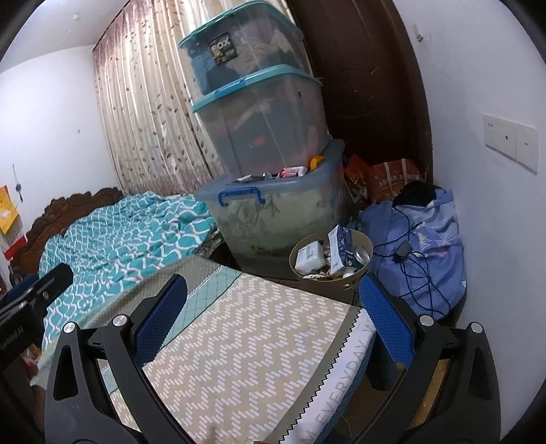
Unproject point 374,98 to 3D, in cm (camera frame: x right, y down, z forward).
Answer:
(63.8, -76.3, 105.0)

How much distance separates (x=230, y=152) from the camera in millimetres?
650

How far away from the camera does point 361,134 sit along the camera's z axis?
119.0 cm

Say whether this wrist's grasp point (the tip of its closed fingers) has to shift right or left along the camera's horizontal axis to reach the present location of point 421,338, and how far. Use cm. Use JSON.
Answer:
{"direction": "right", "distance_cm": 5.6}

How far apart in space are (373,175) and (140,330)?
4.035 ft

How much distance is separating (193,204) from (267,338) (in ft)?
2.703

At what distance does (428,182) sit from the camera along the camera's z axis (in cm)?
94.2

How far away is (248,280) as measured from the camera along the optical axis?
470 millimetres

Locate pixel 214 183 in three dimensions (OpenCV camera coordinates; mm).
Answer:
(-216, -138, 750)

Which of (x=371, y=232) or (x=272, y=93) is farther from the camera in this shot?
(x=371, y=232)

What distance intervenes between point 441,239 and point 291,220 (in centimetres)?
55.1

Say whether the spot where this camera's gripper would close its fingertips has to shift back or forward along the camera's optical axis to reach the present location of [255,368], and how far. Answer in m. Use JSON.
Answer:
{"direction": "forward", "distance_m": 0.140}

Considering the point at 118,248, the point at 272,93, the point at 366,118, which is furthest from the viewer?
the point at 366,118

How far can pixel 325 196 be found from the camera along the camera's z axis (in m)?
0.595

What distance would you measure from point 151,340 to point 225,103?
633 millimetres

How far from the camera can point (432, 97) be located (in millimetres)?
658

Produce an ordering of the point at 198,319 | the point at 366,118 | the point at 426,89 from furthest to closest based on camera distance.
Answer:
the point at 366,118 > the point at 426,89 > the point at 198,319

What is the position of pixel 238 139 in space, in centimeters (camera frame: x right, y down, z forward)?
(-10.7, -25.0, 61.4)

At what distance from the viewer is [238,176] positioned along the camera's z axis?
2.274 ft

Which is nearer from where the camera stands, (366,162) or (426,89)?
(426,89)

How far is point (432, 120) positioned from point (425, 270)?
2.553ft

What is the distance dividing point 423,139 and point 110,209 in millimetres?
2654

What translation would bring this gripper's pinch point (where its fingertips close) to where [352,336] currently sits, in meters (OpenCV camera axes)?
(0.123, 0.144, 0.145)

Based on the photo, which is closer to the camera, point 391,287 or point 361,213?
point 391,287

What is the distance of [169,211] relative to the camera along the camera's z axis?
1199mm

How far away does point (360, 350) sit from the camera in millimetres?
249

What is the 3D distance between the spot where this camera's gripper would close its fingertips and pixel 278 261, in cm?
59.9
